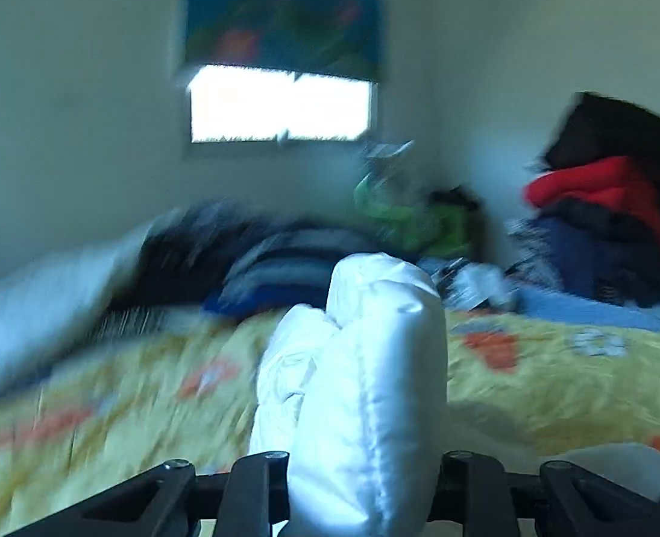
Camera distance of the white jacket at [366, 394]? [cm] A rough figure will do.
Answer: It's 8 cm away.
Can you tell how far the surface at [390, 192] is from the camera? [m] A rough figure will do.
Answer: Somewhere near 2.17 m.
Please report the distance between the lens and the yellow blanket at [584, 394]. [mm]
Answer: The yellow blanket at [584, 394] sits about 459 mm away.
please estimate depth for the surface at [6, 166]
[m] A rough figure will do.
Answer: Somewhere near 1.51 m.
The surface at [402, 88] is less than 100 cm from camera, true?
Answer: no
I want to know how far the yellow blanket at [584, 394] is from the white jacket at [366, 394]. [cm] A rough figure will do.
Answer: It's about 49 cm.
